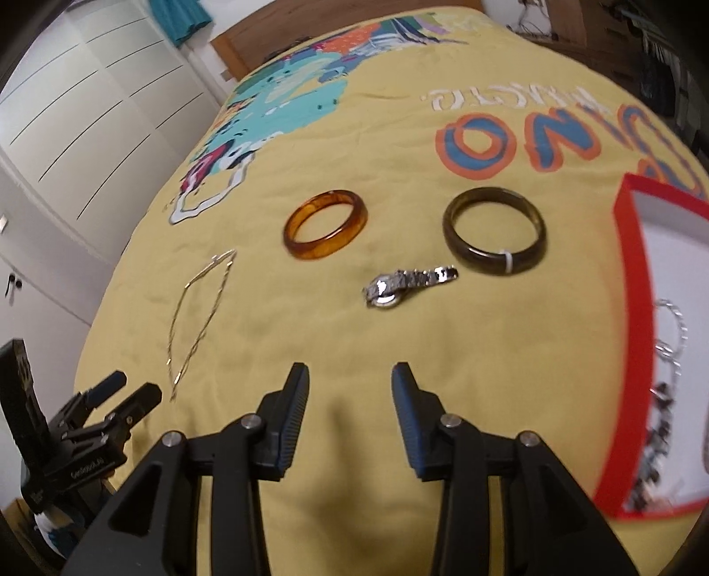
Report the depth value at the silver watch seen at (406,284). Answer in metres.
0.166 metres
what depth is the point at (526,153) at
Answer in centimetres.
18.1 centimetres
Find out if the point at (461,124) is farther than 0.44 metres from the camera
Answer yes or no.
no
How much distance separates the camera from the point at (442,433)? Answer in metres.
0.072 metres
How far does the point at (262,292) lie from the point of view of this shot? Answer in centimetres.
22.1 centimetres
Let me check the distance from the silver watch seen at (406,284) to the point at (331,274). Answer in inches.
2.3 inches
